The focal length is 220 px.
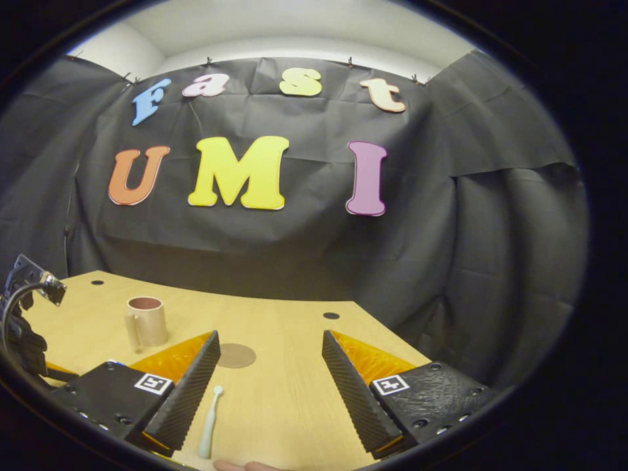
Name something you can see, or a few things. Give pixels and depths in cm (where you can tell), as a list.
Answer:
- toothbrush [209,422]
- cup [146,321]: 26.4 cm

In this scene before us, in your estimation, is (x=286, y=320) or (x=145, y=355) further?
(x=286, y=320)

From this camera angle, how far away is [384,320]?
2.492 ft

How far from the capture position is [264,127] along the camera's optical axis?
714mm

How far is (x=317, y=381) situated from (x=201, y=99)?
1.198m

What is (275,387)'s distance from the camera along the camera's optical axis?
25.7cm

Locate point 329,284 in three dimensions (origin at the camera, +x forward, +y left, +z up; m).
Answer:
(0.744, -0.060, -0.200)

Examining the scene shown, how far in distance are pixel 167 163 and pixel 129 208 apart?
26.6 cm

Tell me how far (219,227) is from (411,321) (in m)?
0.882

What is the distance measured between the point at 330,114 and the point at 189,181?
65.2cm

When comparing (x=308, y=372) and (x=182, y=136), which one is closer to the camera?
(x=308, y=372)

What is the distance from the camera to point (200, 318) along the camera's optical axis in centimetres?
45.6

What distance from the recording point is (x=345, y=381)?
8.8cm

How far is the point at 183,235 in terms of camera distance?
63.9cm

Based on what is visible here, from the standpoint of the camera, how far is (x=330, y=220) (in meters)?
0.702

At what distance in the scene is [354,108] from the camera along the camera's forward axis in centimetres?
76.0

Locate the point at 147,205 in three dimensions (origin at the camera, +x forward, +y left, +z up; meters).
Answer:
(0.616, 0.636, 0.141)

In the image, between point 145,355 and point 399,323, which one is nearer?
point 145,355
